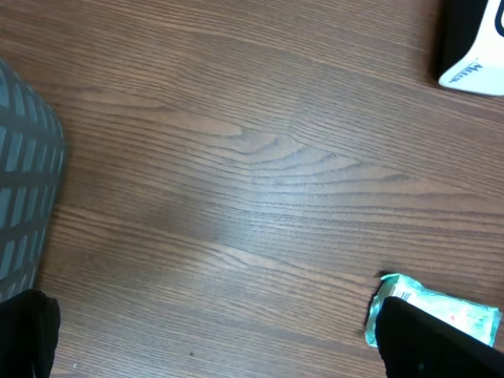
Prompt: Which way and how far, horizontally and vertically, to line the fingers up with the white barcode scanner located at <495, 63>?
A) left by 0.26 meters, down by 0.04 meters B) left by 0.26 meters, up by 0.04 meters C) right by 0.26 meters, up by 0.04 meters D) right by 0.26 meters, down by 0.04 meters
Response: C) right by 0.26 meters, up by 0.04 meters

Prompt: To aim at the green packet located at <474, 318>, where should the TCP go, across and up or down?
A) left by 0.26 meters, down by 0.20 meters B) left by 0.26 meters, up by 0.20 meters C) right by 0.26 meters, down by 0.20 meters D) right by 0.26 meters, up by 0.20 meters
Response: C) right by 0.26 meters, down by 0.20 meters

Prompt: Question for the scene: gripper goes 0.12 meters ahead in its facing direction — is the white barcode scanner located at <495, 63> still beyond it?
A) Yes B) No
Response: A) Yes

